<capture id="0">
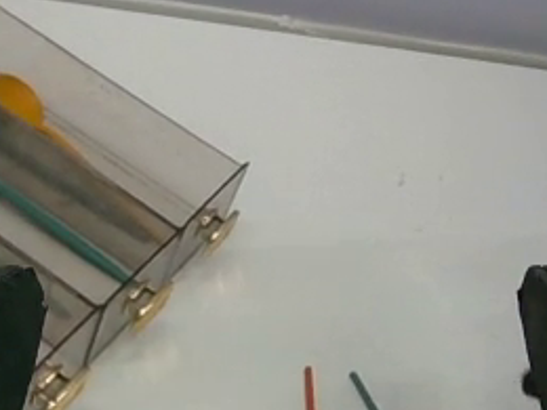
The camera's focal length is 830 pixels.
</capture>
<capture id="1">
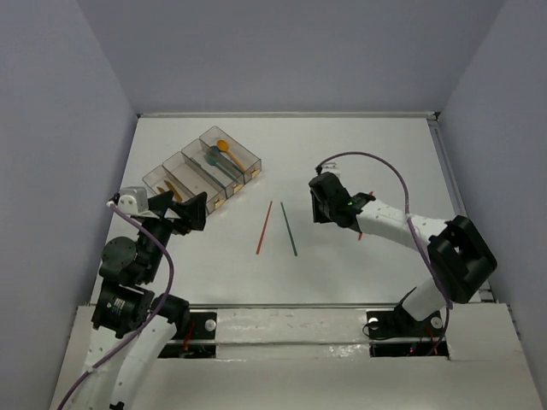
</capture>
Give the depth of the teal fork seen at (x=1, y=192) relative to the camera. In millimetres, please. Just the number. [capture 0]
549
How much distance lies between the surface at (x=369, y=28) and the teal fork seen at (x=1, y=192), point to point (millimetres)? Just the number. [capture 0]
450
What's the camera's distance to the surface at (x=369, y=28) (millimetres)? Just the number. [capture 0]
855
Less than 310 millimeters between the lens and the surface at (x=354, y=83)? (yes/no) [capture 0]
no
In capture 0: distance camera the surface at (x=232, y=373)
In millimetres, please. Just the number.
518
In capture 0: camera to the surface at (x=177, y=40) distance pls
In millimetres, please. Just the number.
730
